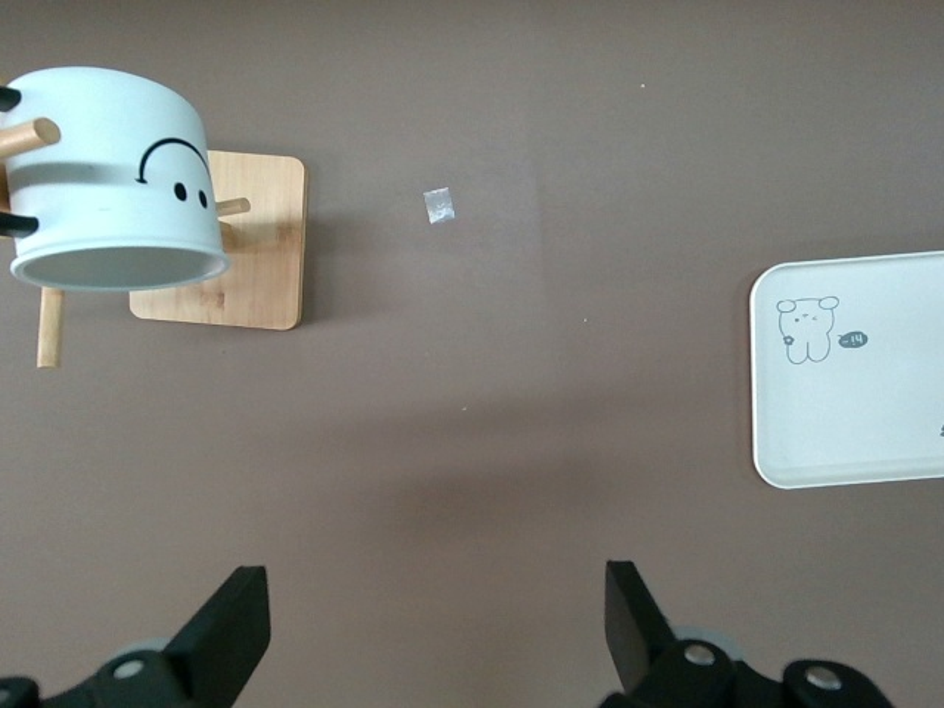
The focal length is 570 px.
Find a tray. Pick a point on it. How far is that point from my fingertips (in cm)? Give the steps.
Where the fingertips would meet: at (440, 576), depth ≈ 16.4 cm
Tray: at (847, 332), depth ≈ 54.5 cm
Ahead = object depth − fingertip depth = 54.5 − 16.4 = 38.1 cm
Right of the fingertips ≈ 36.7 cm
Down from the fingertips ≈ -8.9 cm
Distance = √(ahead² + right² + down²) = √(38.1² + 36.7² + (-8.9)²) = 53.6 cm
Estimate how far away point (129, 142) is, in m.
0.260
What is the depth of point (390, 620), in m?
0.581
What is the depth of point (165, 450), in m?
0.563
